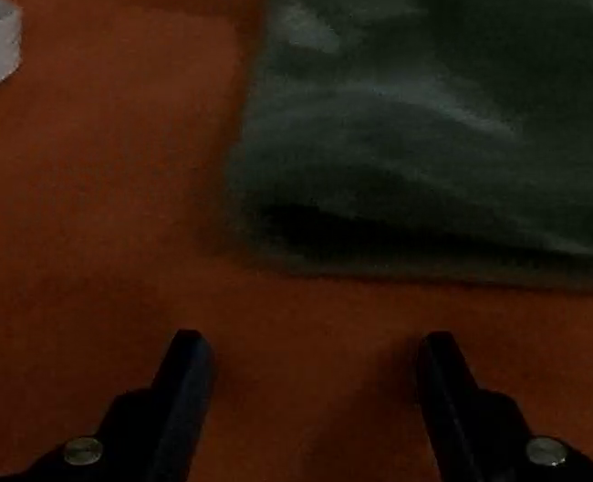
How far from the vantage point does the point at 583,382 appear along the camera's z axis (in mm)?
123

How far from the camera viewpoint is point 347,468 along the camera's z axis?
0.13 meters

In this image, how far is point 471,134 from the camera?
141mm

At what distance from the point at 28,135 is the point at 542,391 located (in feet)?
0.56

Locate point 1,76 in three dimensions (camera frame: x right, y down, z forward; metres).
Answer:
(-0.108, -0.058, 0.179)

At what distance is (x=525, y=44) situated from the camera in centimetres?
14.5

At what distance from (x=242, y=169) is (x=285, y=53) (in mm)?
39

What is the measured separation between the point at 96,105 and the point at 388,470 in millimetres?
139

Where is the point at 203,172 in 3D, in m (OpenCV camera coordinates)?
(-0.026, -0.019, 0.157)

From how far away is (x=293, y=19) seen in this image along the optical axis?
162 millimetres

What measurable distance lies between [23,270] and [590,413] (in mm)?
161

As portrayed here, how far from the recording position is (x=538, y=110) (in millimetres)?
140

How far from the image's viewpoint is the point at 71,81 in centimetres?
17.7

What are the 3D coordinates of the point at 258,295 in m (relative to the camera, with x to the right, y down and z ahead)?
(-0.010, 0.014, 0.144)

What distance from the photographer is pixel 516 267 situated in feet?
0.44

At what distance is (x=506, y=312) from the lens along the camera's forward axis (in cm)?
13.4

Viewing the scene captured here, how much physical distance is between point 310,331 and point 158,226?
51 mm

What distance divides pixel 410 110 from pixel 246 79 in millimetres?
51
